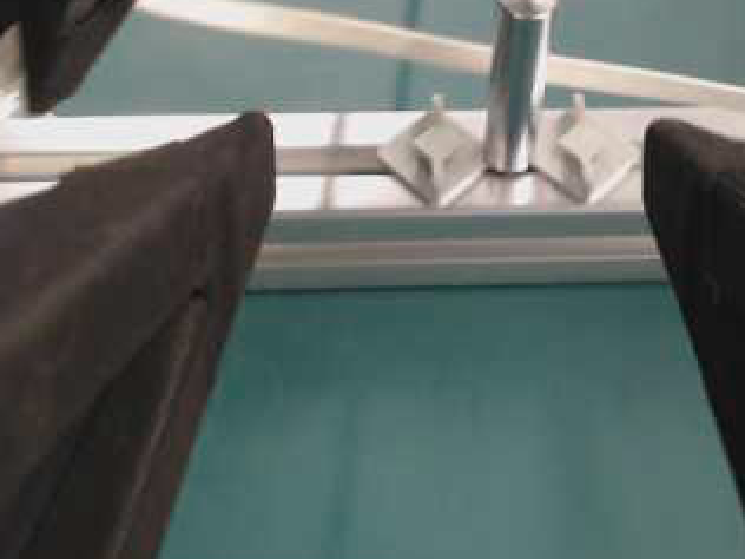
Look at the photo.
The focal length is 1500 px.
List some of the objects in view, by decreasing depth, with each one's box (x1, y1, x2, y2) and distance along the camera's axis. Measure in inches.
- white plastic clip: [533, 94, 639, 205], 13.5 in
- white plastic clip: [377, 97, 486, 208], 13.4 in

